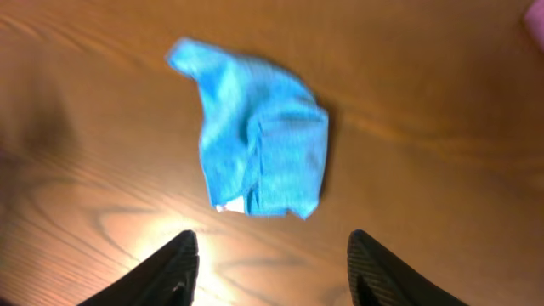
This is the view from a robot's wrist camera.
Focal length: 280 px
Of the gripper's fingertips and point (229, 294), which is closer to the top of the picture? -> the gripper's fingertips
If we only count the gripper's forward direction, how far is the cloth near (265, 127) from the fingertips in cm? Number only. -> 26.2
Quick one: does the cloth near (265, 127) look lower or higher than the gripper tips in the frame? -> higher
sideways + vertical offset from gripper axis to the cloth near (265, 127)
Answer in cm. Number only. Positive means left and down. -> +0.7, +4.6
